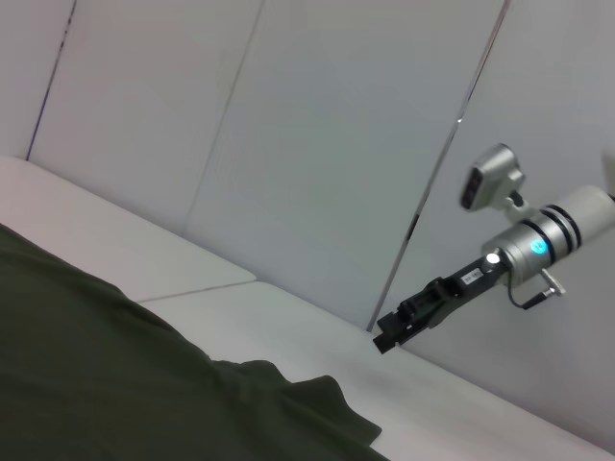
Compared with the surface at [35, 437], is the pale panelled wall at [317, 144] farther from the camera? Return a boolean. true
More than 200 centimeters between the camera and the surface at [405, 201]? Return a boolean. false
